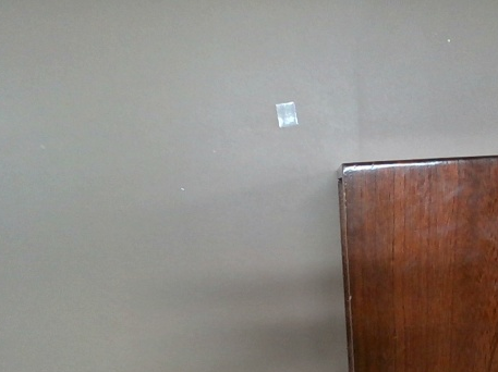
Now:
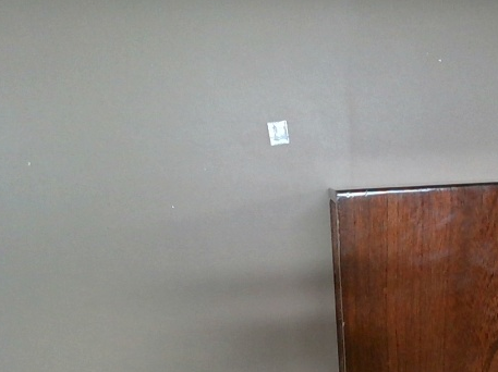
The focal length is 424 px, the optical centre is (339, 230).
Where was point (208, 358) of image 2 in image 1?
[218, 339]
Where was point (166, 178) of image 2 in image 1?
[175, 161]
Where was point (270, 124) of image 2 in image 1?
[279, 106]
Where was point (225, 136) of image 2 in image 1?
[233, 118]
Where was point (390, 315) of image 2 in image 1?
[397, 289]
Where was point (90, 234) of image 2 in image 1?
[102, 216]
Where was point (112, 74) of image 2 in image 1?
[123, 57]
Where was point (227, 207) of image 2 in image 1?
[236, 189]
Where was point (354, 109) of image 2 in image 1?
[362, 90]
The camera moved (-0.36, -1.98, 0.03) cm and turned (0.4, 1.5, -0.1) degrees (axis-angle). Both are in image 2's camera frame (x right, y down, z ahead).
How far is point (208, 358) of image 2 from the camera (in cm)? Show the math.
Same point in image 1: (218, 339)
Lens distortion: small
Corrected for the turn = (218, 339) rotated by (-0.4, -1.5, 0.1) degrees = (205, 343)
Shift in y = 343 - 358 = -15 px
Pixels from centre = 343 - 230 = 113 px
Depth = (focal length × move down - pixels from centre × move ahead) / shift = (424 × (-1.98) - 113 × 0.03) / (-15) = (-839.52 - 3.39) / (-15) = -842.91 / (-15) = 56.2 cm
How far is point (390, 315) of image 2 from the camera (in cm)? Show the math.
Same point in image 1: (397, 289)
Lens distortion: small
Corrected for the turn = (397, 289) rotated by (-0.4, -1.5, 0.1) degrees = (386, 292)
Shift in y = 292 - 315 = -23 px
Pixels from centre = 292 - 230 = 62 px
Depth = (focal length × move down - pixels from centre × move ahead) / shift = (424 × (-1.98) - 62 × 0.03) / (-23) = (-839.52 - 1.86) / (-23) = -841.38 / (-23) = 36.6 cm
